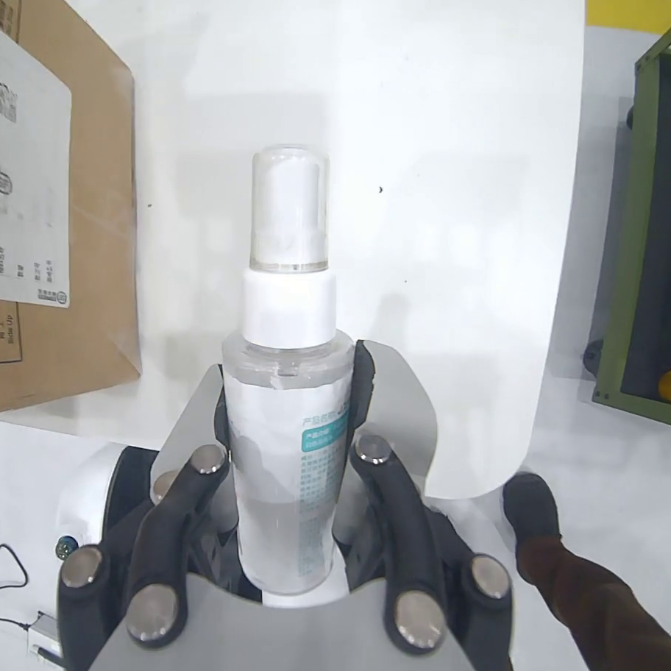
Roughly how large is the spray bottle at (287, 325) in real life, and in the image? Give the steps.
Real span ≈ 13.7 cm
Endpoints: (287, 146), (287, 594)
Span in pixels = 594 - 146 = 448 px
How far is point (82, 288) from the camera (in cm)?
22.3
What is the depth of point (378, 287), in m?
0.249
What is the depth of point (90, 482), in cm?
66.7
